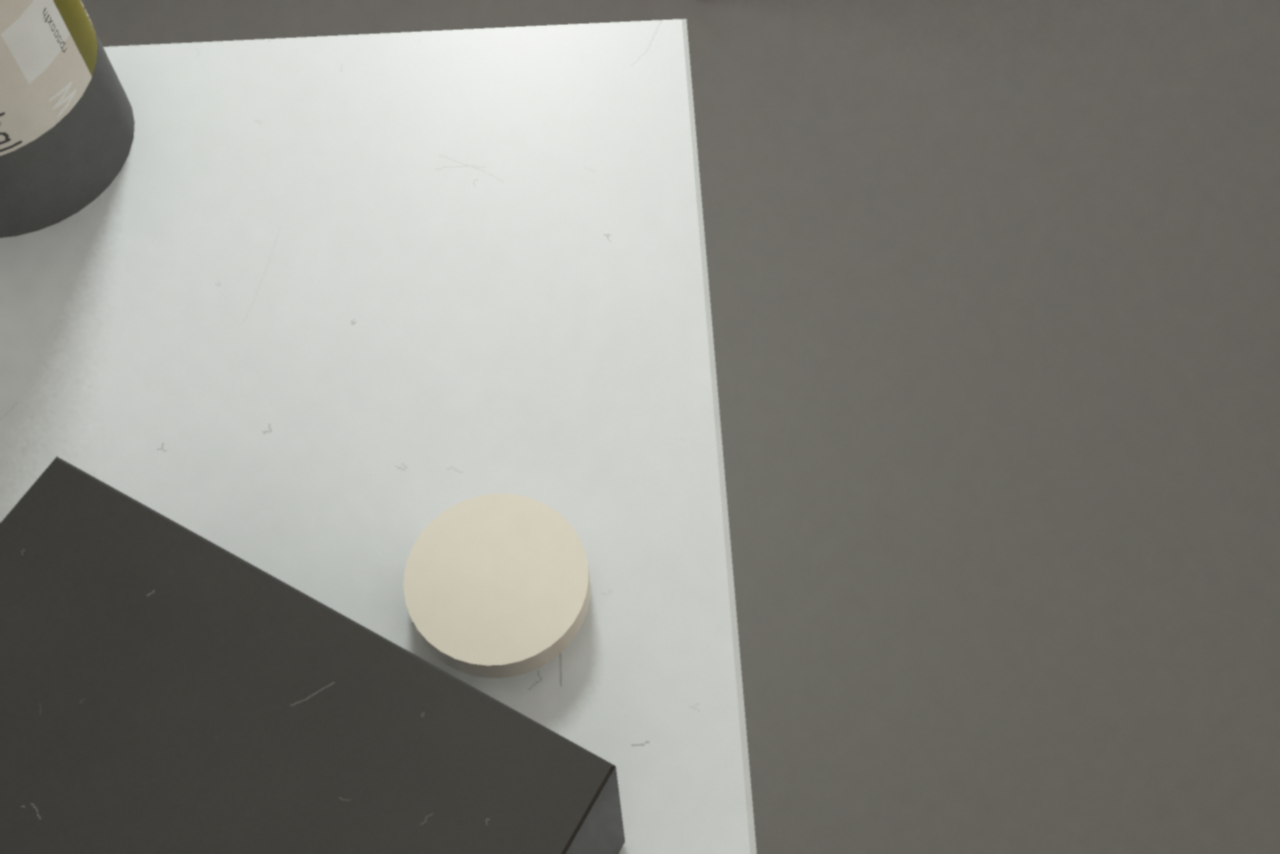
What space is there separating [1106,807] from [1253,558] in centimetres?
29.0

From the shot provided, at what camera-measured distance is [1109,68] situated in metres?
1.628

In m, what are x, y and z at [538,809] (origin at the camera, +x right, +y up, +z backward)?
(-0.023, -0.088, -0.328)

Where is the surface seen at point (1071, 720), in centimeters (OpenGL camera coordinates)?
(38.4, -26.1, -126.2)

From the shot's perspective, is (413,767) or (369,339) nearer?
(413,767)

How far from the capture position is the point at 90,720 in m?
0.340

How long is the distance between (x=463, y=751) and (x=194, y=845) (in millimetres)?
64

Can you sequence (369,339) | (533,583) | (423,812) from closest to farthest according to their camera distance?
(423,812) < (533,583) < (369,339)

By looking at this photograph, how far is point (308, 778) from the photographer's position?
0.332 m

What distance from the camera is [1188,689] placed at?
4.180 feet

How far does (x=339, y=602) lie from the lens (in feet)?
1.442

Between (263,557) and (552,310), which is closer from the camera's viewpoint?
(263,557)

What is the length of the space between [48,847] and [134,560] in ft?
0.235

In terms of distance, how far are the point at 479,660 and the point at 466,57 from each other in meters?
0.248

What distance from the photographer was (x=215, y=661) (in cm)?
34.6

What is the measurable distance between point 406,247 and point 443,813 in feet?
0.776

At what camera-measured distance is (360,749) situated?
335 millimetres

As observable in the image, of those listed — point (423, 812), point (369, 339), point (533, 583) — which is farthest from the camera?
point (369, 339)

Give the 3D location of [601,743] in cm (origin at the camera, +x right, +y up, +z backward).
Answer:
(-1.1, -9.3, -41.7)

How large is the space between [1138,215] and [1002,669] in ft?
1.801

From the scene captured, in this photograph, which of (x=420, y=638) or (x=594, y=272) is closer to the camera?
(x=420, y=638)

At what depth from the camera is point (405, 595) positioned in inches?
16.83

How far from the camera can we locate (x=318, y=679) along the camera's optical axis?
0.344 metres
